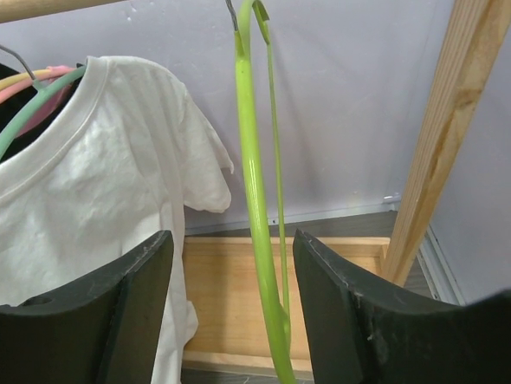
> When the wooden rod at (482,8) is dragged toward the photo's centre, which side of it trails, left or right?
Right.
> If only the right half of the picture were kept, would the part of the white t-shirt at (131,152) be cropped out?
Yes.
